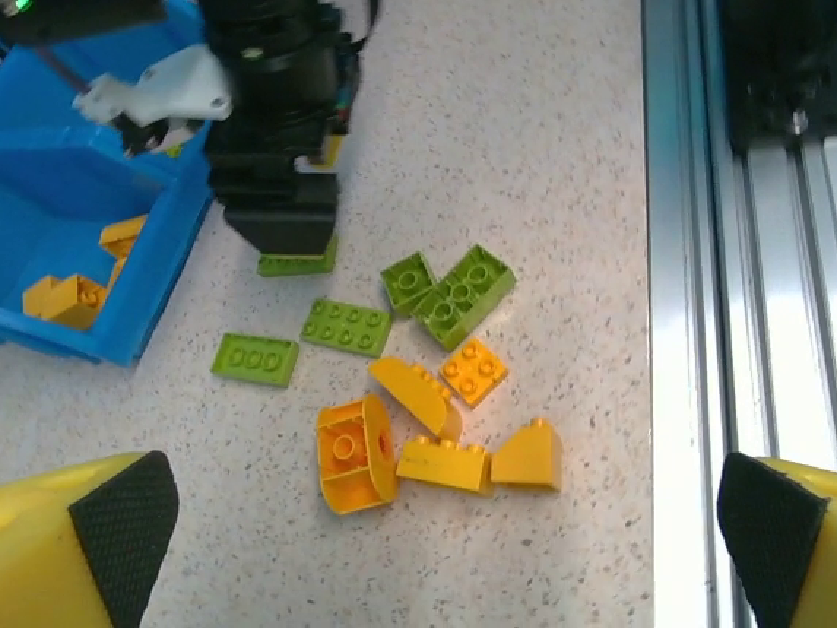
### Which is nearer the gripper, the orange lego @ (472,371) or the metal rail @ (777,256)?
The orange lego.

### How far forward, along the gripper's axis, is the lime-green lego @ (462,300) from the tips of the jaws? I need it in centimeters.
About 24.4 cm.

### By how much, and which way, is the lime-green lego @ (462,300) off to the side of the gripper? I need it in centimeters.
0.9 cm right.

